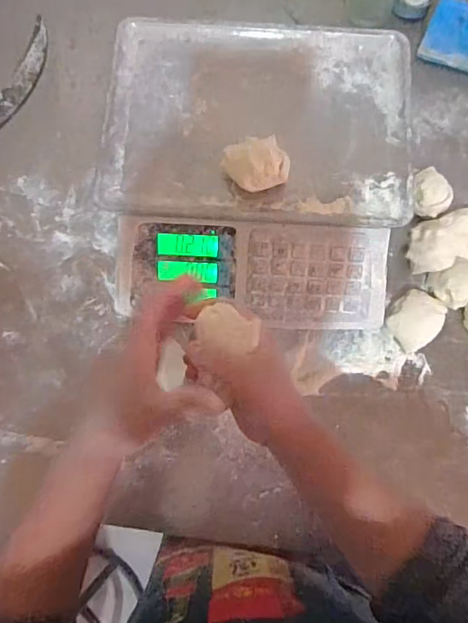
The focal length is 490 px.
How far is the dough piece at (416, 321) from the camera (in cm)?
59.6
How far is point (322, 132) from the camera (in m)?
0.516
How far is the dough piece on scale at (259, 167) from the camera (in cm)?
52.6
